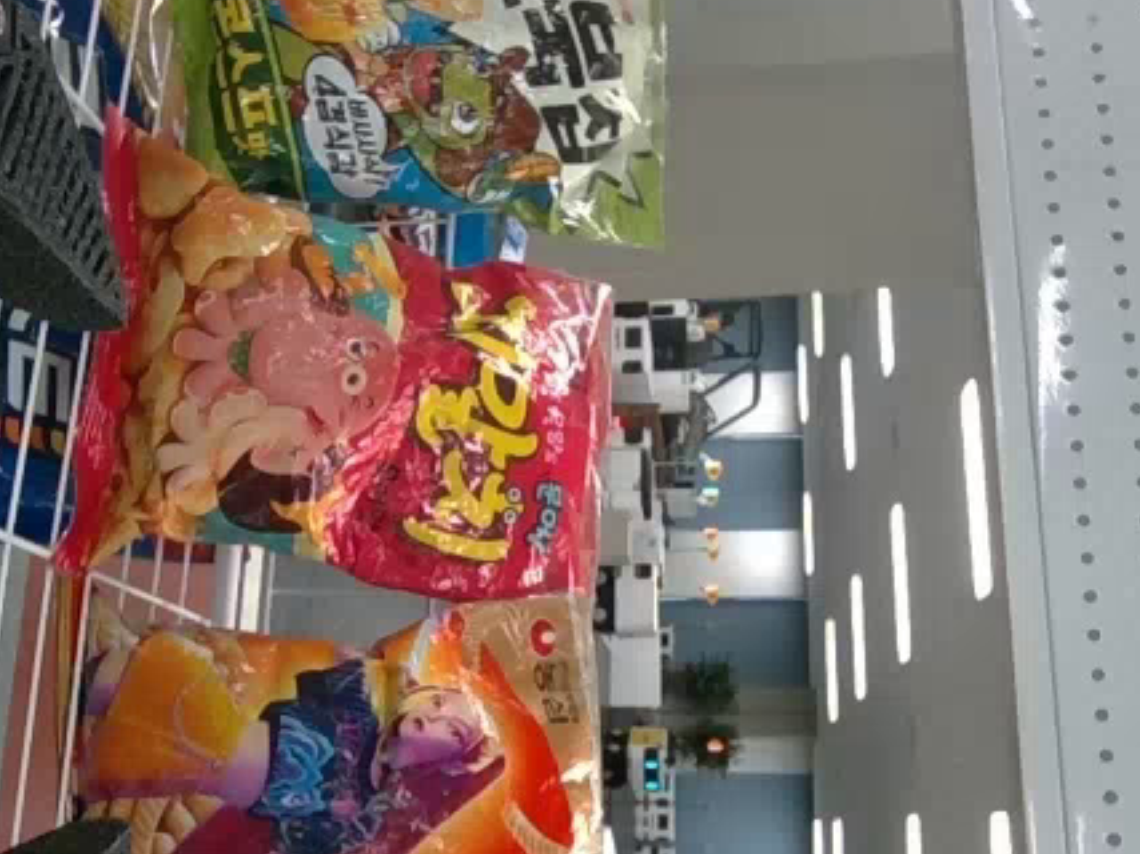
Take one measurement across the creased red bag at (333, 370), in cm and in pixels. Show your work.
Actual size ≈ 19.4 cm
Endpoints: (99, 343), (606, 402)
Size in the image = √((606 − 99)² + (402 − 343)²) = 510 px
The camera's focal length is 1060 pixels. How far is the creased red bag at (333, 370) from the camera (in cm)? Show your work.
Depth = focal length × actual size / size in the image = 1060 × 19.4 / 510 = 40.3 cm
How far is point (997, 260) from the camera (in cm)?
46.3
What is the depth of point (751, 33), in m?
1.746
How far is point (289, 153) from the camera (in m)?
0.434
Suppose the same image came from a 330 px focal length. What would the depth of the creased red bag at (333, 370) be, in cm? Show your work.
Depth = focal length × actual size / size in the image = 330 × 19.4 / 510 = 12.6 cm
